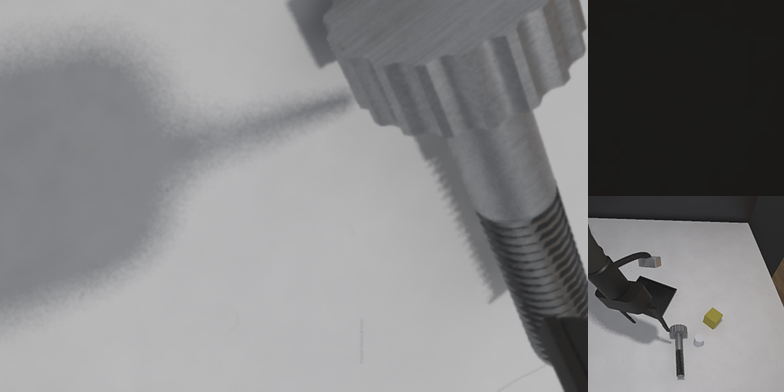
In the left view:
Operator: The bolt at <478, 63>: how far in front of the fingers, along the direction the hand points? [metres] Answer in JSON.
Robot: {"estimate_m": 0.031}
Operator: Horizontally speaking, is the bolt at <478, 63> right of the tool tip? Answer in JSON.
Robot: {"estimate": true}
